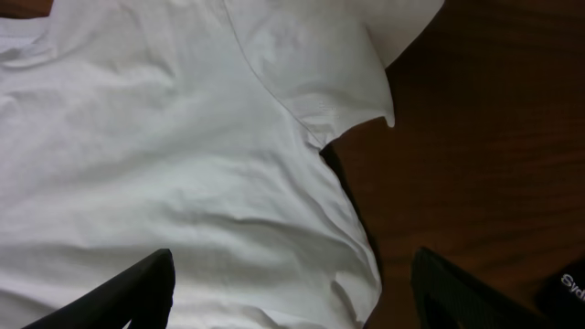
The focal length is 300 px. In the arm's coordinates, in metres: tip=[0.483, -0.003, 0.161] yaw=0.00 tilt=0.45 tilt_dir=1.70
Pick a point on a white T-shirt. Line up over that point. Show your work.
White T-shirt: at (174, 174)
Spot straight below the gripper: (302, 207)
Offset right in the image ~ -0.116 m
Offset up in the image ~ 0.027 m
Image right, in the arm's axes = (cos(yaw), sin(yaw)) = (cos(0.00), sin(0.00)) = (1.000, 0.000)
Image up, in the arm's axes = (-sin(yaw), cos(yaw)) = (0.000, 1.000)
Move = offset right * image right + offset up * image up = -0.116 * (1.000, 0.000) + 0.027 * (0.000, 1.000) = (-0.116, 0.027) m
Goal = tip + move = (0.483, -0.003) + (-0.116, 0.027) = (0.367, 0.024) m
Length of the move = sqrt((-0.116)**2 + 0.027**2) = 0.119 m
Lined up to begin with (within 0.02 m)? 0.119 >= 0.02, so no
